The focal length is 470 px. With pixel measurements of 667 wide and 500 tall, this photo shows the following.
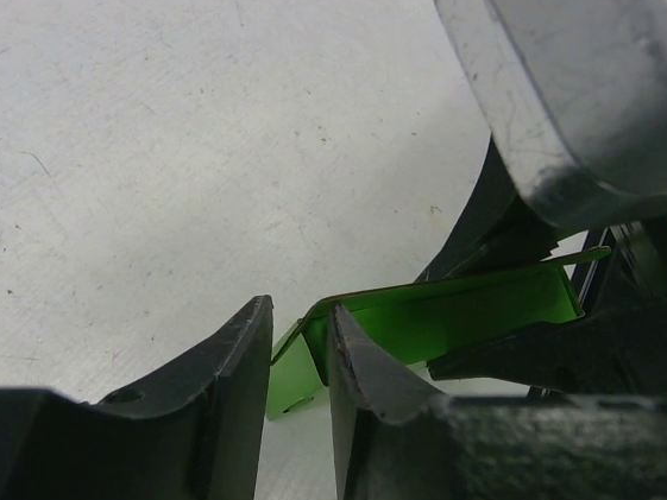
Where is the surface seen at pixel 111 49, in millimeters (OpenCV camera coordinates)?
(-134, -121, 276)

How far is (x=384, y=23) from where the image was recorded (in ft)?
1.233

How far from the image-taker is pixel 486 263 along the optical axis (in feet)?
0.524

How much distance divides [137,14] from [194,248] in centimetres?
16.7

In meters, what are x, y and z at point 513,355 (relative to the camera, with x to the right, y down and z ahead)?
(0.054, 0.032, 0.143)

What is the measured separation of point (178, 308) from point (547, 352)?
167 millimetres

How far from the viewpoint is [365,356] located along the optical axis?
0.095 m

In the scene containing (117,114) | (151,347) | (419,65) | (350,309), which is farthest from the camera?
(419,65)

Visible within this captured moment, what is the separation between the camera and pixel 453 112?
35.9 centimetres

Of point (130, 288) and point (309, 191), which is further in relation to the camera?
point (309, 191)

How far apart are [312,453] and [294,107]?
8.24 inches

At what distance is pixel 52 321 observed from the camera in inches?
8.05

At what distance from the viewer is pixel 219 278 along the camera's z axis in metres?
0.240

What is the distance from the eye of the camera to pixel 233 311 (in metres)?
0.236

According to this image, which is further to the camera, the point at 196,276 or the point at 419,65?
the point at 419,65

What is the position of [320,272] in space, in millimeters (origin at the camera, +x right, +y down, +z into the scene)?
(-8, 13, 262)

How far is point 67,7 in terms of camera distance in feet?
0.910

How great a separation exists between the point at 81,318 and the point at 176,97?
143mm

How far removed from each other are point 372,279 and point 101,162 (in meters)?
0.162

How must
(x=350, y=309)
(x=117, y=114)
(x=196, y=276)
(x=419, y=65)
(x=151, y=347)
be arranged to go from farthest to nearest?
(x=419, y=65), (x=117, y=114), (x=196, y=276), (x=151, y=347), (x=350, y=309)

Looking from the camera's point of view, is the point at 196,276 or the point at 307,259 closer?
the point at 196,276

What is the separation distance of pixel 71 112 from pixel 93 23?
0.070 m

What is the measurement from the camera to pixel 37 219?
220 mm
